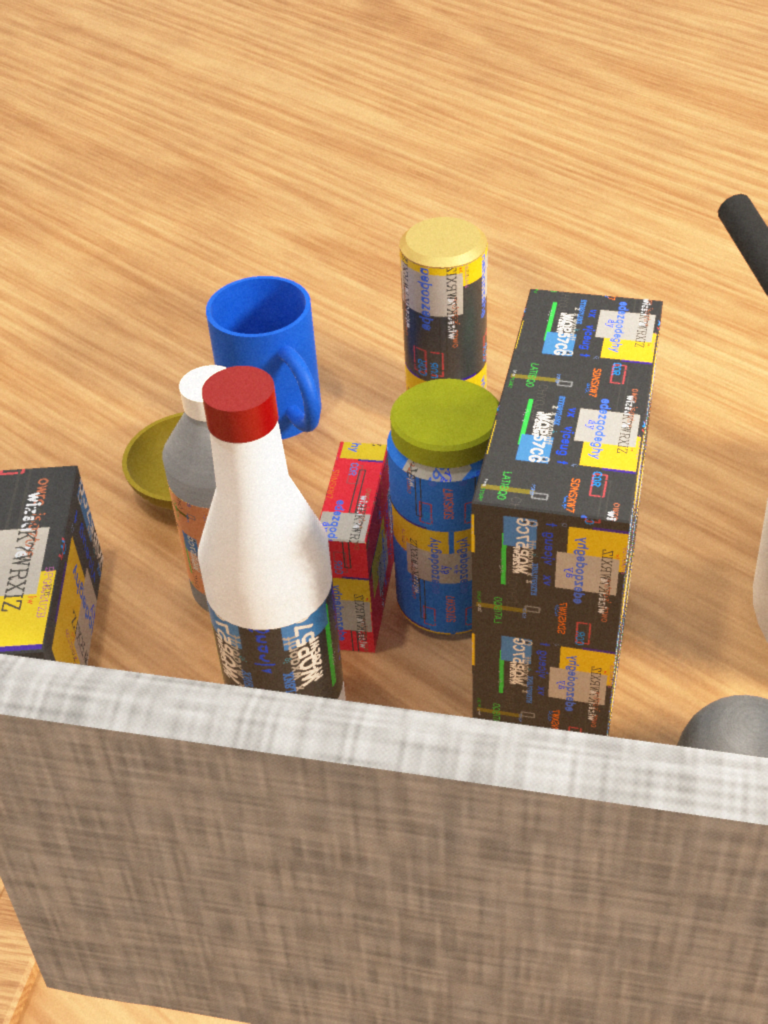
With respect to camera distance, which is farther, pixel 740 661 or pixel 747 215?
pixel 747 215

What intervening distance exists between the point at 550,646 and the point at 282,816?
0.772ft

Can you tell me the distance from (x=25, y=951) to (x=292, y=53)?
3.107 ft

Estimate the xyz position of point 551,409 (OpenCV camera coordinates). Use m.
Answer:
(0.072, -0.044, 0.571)

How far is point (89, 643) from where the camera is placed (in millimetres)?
750

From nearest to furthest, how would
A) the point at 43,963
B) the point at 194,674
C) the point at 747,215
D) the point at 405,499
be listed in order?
the point at 43,963, the point at 405,499, the point at 194,674, the point at 747,215

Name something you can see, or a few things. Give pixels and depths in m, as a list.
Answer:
- box [359,541]: 0.678 m
- mug [270,349]: 0.823 m

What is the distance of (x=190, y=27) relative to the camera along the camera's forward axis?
134.6 cm

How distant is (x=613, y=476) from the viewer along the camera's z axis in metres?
0.539

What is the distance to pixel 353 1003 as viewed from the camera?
43.6 cm

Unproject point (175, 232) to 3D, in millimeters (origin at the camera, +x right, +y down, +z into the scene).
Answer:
(-168, -225, 1066)

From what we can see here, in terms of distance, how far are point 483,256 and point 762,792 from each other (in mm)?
511

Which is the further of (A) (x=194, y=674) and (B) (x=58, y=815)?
(A) (x=194, y=674)

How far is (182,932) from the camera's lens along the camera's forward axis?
427mm

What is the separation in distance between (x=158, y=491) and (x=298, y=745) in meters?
0.505

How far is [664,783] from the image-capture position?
1.104ft

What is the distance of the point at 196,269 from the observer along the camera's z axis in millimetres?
1026

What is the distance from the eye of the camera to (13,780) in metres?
0.387
